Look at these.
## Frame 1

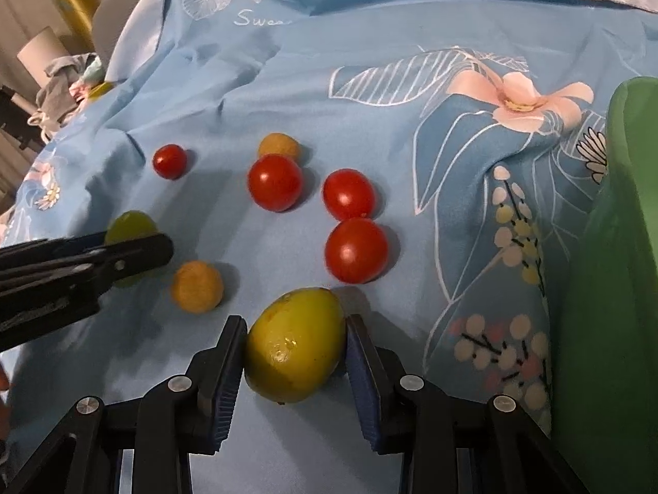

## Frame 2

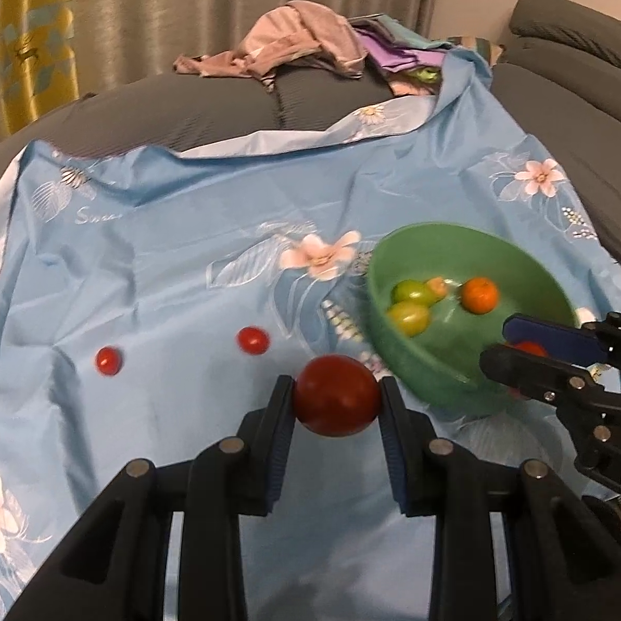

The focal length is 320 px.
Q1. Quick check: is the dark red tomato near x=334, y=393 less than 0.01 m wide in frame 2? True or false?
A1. false

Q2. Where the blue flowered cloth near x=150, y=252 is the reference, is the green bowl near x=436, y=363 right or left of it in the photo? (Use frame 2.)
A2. right

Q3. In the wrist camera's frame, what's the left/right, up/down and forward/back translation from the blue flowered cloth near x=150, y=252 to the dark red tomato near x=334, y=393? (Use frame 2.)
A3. right 0.247 m, down 0.098 m, back 0.258 m

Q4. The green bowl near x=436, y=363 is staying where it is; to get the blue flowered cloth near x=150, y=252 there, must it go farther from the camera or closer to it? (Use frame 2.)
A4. closer

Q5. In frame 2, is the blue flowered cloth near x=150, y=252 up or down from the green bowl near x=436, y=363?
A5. up

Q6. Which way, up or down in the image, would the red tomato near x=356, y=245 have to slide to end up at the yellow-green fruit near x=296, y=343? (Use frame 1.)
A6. down

